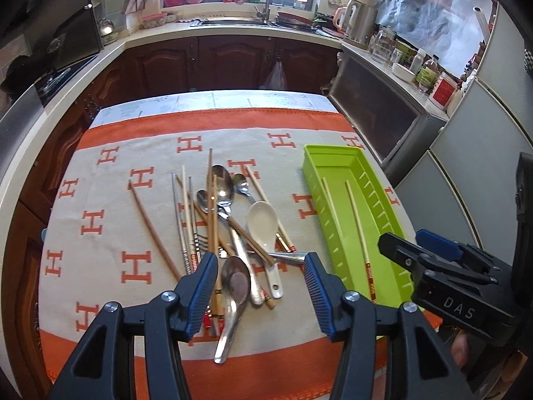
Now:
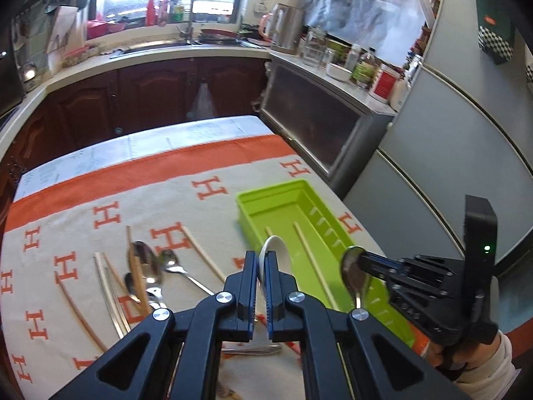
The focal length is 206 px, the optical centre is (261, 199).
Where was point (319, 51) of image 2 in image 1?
[388, 49]
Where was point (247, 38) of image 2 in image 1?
[322, 27]
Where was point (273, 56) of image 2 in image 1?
[345, 48]
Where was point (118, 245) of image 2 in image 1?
[197, 166]
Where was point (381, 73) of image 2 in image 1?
[441, 80]
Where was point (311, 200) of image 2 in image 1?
[362, 166]
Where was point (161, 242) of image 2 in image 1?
[236, 170]
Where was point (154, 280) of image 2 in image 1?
[226, 194]
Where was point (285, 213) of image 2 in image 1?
[339, 172]
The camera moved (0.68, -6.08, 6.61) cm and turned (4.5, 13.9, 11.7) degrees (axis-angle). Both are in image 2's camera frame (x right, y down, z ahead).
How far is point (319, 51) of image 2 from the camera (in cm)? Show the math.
Match in image 1: (388, 49)
Lens distortion: too large to triangulate
Depth ≈ 75.3 cm
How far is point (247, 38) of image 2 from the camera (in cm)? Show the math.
Match in image 1: (322, 27)
Lens distortion: too large to triangulate
Depth ≈ 104.0 cm
